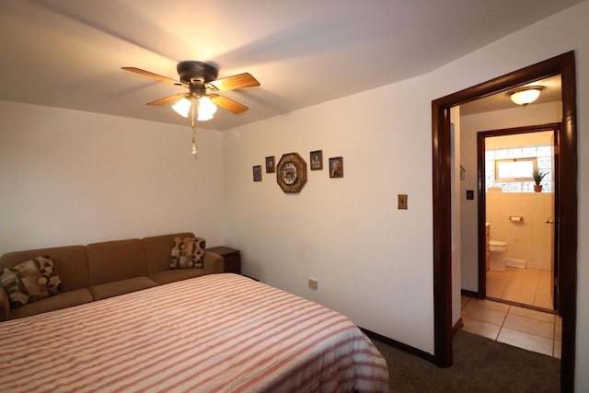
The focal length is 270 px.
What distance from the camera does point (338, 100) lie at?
2.69 meters

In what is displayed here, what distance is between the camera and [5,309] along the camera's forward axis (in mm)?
2014

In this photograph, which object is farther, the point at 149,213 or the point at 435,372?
the point at 149,213

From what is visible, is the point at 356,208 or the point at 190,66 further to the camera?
the point at 356,208

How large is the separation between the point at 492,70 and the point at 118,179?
3.77m

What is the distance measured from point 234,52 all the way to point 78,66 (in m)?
1.15

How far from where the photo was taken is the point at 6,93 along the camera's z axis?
7.80ft

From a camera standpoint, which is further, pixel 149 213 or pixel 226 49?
pixel 149 213

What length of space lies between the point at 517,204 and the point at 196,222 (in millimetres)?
5415

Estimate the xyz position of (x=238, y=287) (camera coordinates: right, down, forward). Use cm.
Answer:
(-46, 75, 218)

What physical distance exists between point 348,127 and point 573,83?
1568mm

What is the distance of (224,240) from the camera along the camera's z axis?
4.25m

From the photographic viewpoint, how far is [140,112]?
306 cm

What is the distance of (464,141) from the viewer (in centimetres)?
351

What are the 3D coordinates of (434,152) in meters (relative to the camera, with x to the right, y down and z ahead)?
(1.09, -0.34, 2.07)

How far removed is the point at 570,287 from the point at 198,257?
10.6ft

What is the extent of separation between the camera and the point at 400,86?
2262 mm

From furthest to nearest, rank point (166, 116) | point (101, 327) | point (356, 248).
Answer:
point (166, 116) > point (356, 248) > point (101, 327)

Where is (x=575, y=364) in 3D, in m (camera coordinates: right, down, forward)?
(1.40, 0.84, 1.32)

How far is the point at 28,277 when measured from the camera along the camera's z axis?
7.54 ft

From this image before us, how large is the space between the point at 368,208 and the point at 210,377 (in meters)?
1.85

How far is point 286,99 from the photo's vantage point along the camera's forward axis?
2.70 metres

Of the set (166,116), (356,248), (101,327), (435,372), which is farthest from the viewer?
(166,116)
